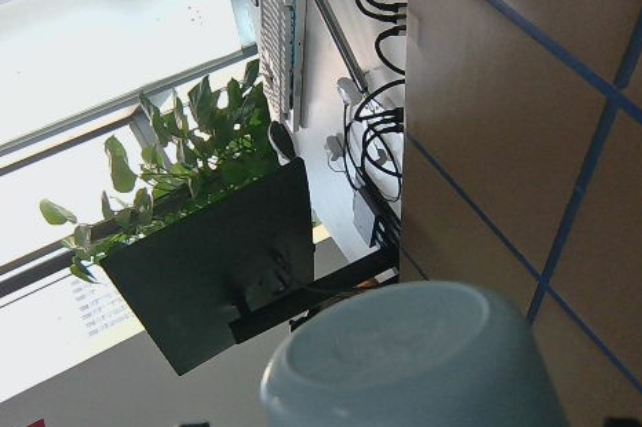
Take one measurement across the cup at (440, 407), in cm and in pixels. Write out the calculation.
True size ≈ 6.2 cm
Edges: (265, 407), (561, 407)
Apparent size = 561 - 265 = 296 px
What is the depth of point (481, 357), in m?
0.123
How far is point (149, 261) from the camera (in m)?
0.908
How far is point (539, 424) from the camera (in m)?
0.126
